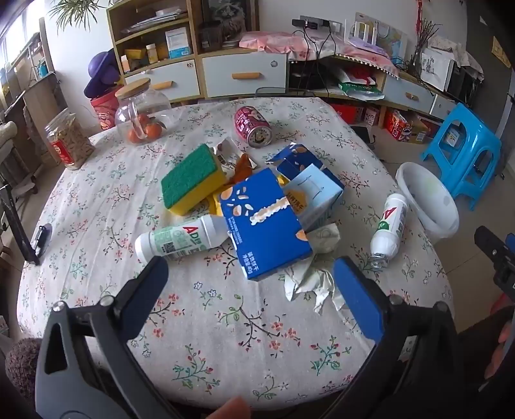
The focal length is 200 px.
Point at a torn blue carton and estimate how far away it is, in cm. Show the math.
Pixel: (265, 228)
Edge pixels: (232, 239), (292, 209)
Apparent size = √((292 − 232)² + (239 − 209)²) = 67 px
Actual size ≈ 5.7 cm
Depth = focal length × actual size ÷ apparent size = 200 × 5.7 ÷ 67 = 17.0 cm
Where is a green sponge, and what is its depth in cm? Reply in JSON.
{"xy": [199, 175], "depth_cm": 22.8}
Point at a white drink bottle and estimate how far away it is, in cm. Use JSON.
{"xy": [385, 242], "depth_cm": 17.8}
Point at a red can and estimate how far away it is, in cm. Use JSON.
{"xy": [253, 127], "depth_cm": 31.0}
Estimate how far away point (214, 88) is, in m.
0.780
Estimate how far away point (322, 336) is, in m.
0.153
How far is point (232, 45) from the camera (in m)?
0.693
